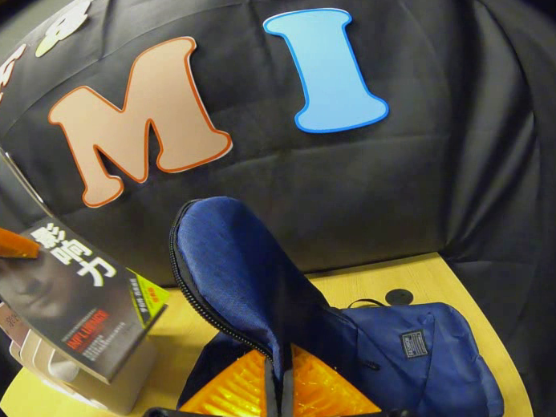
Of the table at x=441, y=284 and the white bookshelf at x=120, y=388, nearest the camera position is the white bookshelf.
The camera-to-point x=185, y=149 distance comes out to 434 mm.
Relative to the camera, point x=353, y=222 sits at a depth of 470 mm.
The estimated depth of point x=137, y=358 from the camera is 357 mm.
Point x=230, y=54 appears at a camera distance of 362 mm.
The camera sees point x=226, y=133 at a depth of 419 mm.
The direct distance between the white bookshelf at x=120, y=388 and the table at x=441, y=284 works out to 647 mm.
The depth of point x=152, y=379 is 346 mm.
